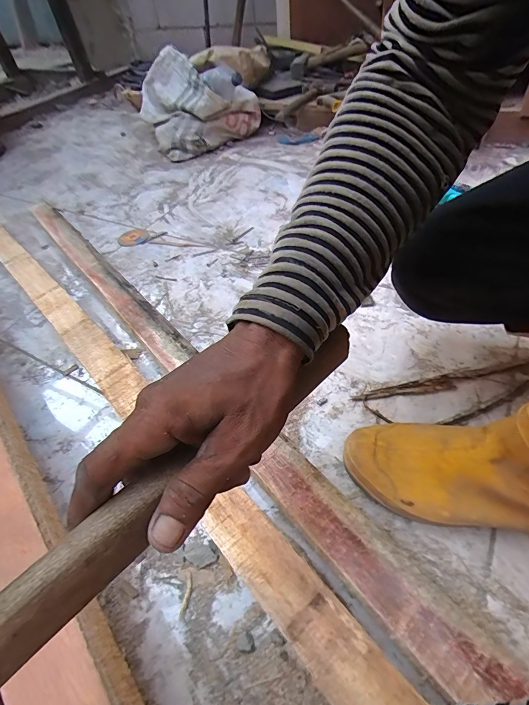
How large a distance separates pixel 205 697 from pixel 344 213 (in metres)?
0.402

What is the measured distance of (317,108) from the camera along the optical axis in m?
1.154

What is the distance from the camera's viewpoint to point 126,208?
0.936 metres

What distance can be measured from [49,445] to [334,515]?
1.238 ft

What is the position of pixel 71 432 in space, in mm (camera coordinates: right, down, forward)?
(-265, 109, 477)

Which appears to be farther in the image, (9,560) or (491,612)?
(491,612)

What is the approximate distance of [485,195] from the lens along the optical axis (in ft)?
1.188

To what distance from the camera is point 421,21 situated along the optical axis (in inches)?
8.38

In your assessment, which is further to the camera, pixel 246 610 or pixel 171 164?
pixel 171 164

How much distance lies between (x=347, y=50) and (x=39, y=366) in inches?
58.25

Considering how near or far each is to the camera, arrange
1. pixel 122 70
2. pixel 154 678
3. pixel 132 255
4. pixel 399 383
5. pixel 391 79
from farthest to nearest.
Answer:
1. pixel 122 70
2. pixel 132 255
3. pixel 399 383
4. pixel 154 678
5. pixel 391 79

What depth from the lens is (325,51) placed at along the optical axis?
4.211ft

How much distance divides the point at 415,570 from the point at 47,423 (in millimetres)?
481

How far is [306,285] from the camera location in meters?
0.208

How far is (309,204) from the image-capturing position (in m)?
0.237

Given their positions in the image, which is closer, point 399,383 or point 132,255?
point 399,383

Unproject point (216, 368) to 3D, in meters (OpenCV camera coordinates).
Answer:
(-0.026, 0.009, 0.190)

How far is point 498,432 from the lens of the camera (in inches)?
12.31

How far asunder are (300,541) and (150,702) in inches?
7.14

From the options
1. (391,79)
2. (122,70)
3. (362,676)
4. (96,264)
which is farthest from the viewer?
(122,70)

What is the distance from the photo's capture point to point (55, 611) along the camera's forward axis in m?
0.151

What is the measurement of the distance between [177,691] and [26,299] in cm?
66.1

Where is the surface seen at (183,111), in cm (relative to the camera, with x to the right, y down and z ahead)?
(-27.1, -80.4, 116.1)
